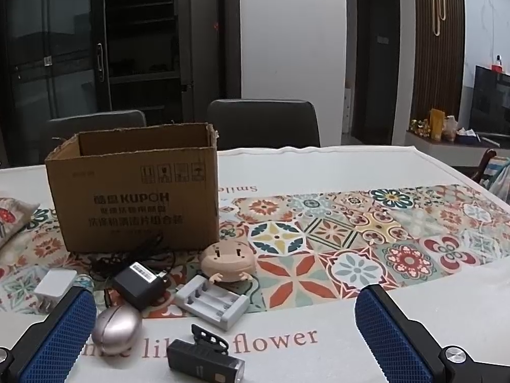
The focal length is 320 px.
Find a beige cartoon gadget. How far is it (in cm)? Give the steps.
Pixel: (227, 257)
Opposite edges: (200, 265), (255, 256)
Span in the image = √((255 - 200)² + (265 - 256)²) = 56 px
True span ≈ 6.6 cm
Distance from the camera = focal length · true span / span in the image = 320 · 6.6 / 56 = 37.7 cm
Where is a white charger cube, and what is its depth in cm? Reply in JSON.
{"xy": [54, 284], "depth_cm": 33.9}
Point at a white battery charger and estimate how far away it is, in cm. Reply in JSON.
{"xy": [212, 302], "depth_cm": 34.2}
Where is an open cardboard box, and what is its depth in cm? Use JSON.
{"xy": [135, 193], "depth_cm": 39.0}
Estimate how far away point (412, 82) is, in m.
2.360
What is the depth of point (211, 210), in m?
0.410
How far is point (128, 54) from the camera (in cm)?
181.3
